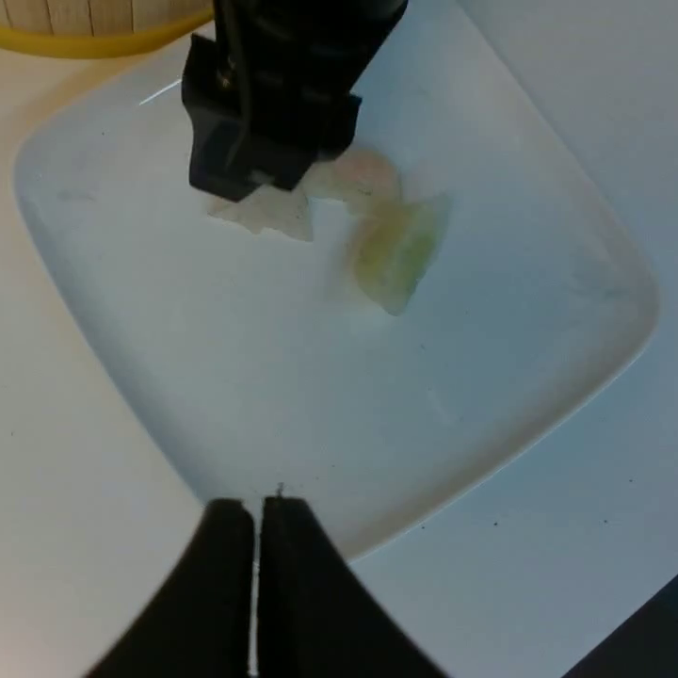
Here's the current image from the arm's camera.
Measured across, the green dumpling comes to 1.4 inches.
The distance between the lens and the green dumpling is 14.8 inches.
